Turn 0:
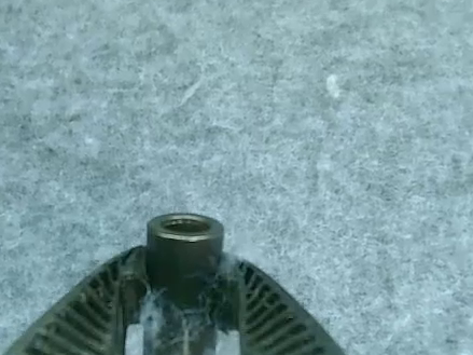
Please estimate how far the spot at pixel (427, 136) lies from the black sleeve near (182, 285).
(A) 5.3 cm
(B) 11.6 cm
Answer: (B) 11.6 cm
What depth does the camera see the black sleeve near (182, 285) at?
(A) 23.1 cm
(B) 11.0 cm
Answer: (B) 11.0 cm
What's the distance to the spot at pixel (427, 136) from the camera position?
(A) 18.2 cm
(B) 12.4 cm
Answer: (A) 18.2 cm
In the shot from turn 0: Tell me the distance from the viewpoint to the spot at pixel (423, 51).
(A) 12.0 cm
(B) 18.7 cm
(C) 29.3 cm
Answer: (B) 18.7 cm
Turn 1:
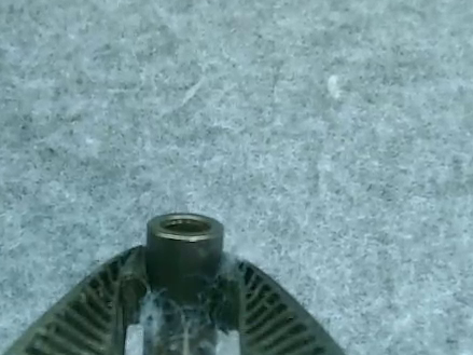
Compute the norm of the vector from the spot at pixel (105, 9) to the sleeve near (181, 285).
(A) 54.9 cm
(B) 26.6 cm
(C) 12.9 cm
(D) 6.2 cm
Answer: (C) 12.9 cm
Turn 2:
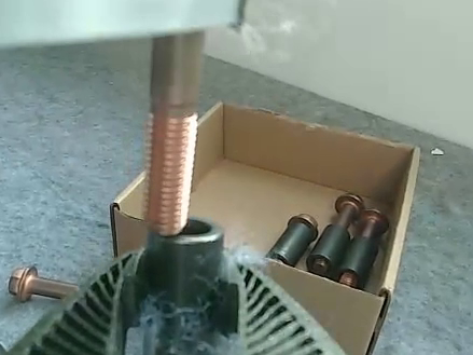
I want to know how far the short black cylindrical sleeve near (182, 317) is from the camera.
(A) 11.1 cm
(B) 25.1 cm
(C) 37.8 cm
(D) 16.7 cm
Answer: (A) 11.1 cm
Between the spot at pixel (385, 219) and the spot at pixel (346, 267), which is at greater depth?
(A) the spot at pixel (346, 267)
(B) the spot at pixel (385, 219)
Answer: (B) the spot at pixel (385, 219)
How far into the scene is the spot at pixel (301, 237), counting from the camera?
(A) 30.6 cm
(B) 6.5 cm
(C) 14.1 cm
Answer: (A) 30.6 cm
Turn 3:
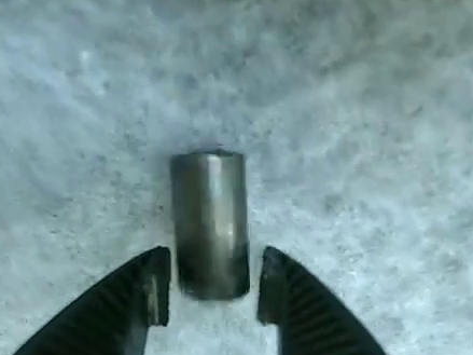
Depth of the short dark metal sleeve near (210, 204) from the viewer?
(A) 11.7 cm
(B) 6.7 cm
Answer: (A) 11.7 cm
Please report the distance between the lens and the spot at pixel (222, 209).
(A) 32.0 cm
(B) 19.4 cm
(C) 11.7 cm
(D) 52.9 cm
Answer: (C) 11.7 cm
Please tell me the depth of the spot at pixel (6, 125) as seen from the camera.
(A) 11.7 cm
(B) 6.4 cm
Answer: (A) 11.7 cm
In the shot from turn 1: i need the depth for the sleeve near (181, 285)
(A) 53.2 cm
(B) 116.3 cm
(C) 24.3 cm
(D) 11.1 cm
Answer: (D) 11.1 cm
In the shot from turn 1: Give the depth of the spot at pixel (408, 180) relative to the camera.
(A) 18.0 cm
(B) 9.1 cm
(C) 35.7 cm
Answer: (A) 18.0 cm
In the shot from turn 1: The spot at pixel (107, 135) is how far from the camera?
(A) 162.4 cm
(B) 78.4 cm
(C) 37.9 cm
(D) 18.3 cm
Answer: (D) 18.3 cm
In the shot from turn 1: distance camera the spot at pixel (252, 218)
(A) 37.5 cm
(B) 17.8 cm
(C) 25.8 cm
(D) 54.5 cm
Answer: (B) 17.8 cm
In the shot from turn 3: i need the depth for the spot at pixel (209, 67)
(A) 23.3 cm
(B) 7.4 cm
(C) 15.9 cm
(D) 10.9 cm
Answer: (D) 10.9 cm
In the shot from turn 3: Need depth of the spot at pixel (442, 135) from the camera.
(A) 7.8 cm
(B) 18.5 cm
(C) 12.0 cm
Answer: (C) 12.0 cm
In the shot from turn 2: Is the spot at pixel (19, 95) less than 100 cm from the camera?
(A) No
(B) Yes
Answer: (B) Yes
